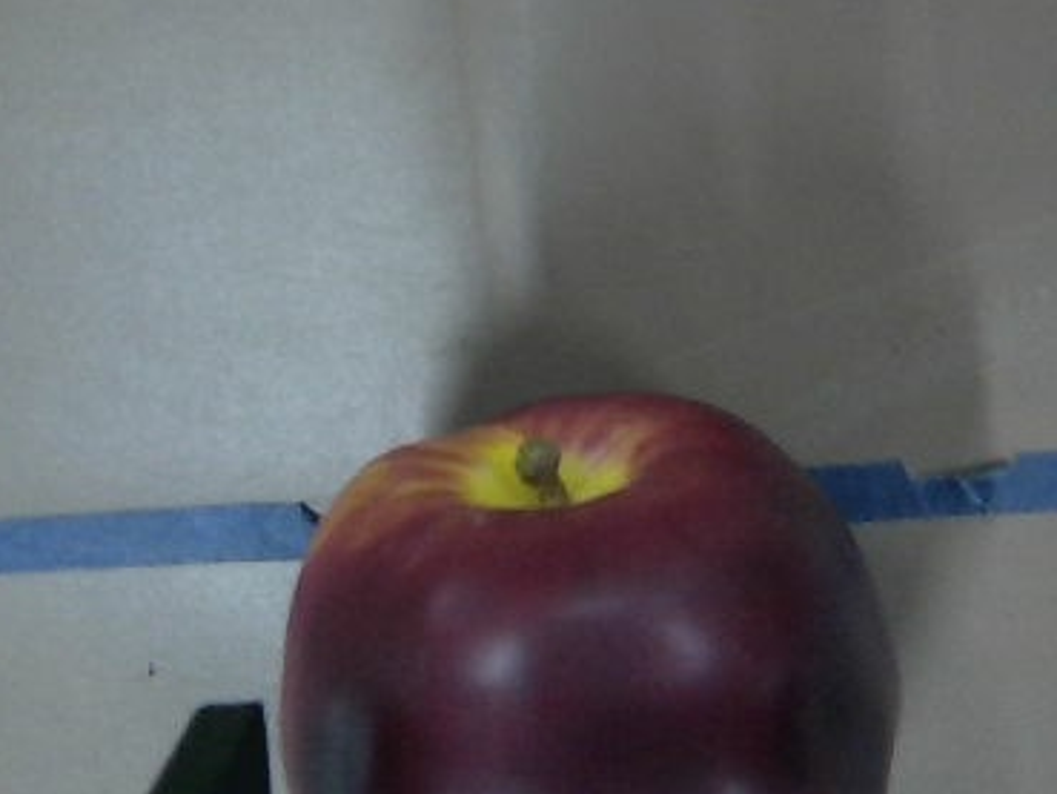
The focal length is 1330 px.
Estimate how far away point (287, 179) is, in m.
0.196
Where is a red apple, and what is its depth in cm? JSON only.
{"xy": [591, 692], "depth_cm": 14.2}
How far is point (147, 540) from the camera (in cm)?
21.4
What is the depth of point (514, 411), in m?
0.196
